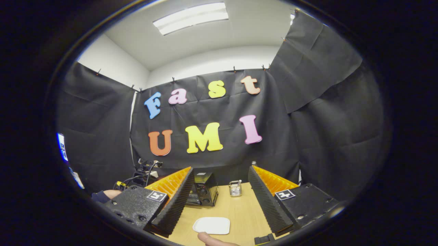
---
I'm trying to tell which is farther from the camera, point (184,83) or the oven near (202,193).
Point (184,83).
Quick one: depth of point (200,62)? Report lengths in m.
2.00 meters.
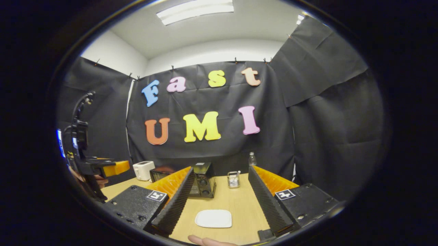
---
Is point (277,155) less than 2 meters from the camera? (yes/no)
Yes.
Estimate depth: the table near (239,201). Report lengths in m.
0.42 meters.
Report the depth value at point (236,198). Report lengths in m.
0.46 meters.
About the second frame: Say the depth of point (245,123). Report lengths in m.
1.00 meters.
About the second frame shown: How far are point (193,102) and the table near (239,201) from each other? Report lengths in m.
1.06 meters.
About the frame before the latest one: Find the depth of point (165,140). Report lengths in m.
1.05 meters.
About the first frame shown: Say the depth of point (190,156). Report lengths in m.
1.00 meters.
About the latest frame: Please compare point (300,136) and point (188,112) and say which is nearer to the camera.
Point (300,136).
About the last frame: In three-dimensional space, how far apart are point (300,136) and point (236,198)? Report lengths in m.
0.79 meters.
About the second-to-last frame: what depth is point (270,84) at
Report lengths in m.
1.13 meters.
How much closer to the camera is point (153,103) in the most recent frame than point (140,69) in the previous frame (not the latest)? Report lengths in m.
0.81 meters.
